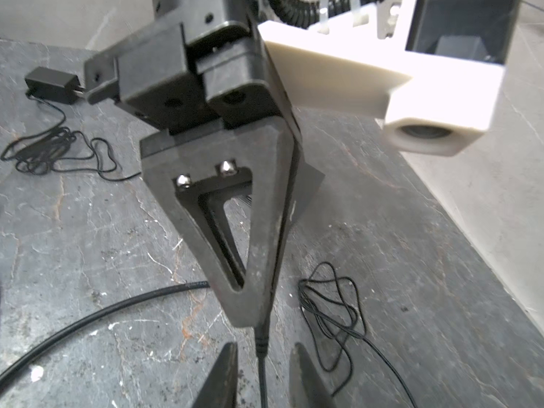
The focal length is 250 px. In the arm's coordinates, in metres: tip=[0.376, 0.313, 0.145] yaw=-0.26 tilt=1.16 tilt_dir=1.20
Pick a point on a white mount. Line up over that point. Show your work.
White mount: pixel (347, 80)
Going straight down, the gripper lands at: (219, 391)
Offset right in the image ≈ 0.013 m
Offset up in the image ≈ 0.071 m
Image right, in the arm's axes = (cos(yaw), sin(yaw)) = (cos(-0.26), sin(-0.26)) = (0.966, -0.257)
Image up, in the arm's axes = (-sin(yaw), cos(yaw)) = (0.257, 0.966)
Move = offset right * image right + offset up * image up = 0.013 * (0.966, -0.257) + 0.071 * (0.257, 0.966) = (0.031, 0.065) m
Goal = tip + move = (0.376, 0.313) + (0.031, 0.065) = (0.407, 0.378) m
Length of the move = sqrt(0.031^2 + 0.065^2) = 0.072 m
Lined up to begin with (within 0.02 m)? 0.072 >= 0.02, so no
